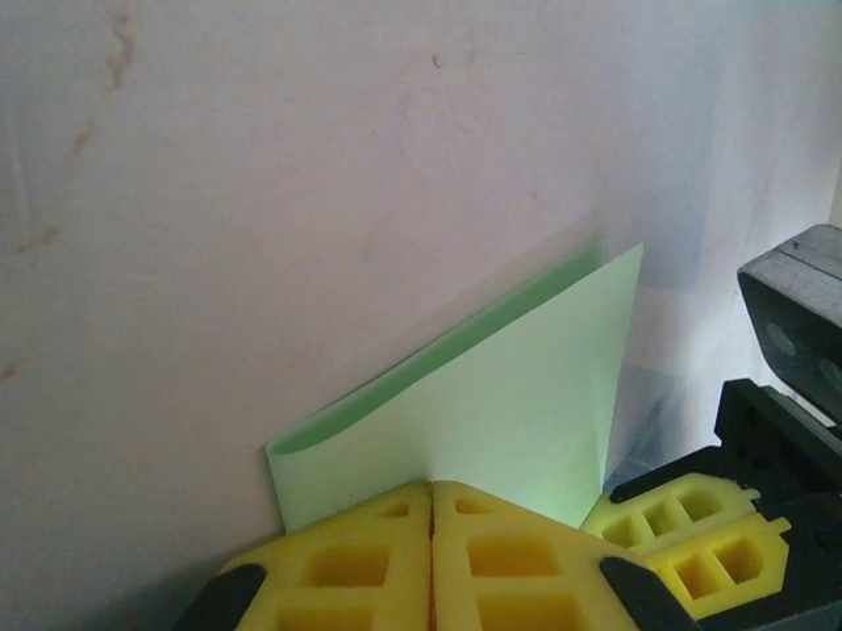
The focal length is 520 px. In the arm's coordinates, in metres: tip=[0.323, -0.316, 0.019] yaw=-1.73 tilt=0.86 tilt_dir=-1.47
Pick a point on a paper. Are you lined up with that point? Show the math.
Paper: at (513, 395)
Going straight down, the gripper lands at: (422, 502)
Error right in the image ≈ 0.027 m
Error up in the image ≈ 0.012 m
Image right, in the arm's axes = (cos(yaw), sin(yaw)) = (cos(-1.73), sin(-1.73)) = (-0.159, -0.987)
Image up, in the arm's axes = (-sin(yaw), cos(yaw)) = (0.987, -0.159)
Move = error right × image right + error up × image up = 0.027 × (-0.159, -0.987) + 0.012 × (0.987, -0.159) = (0.008, -0.029) m
Target = tip + move = (0.323, -0.316) + (0.008, -0.029) = (0.331, -0.345) m
Length of the move = √(0.008² + (-0.029)²) = 0.030 m
Lined up (within 0.02 m)? 0.030 ≥ 0.02, so no
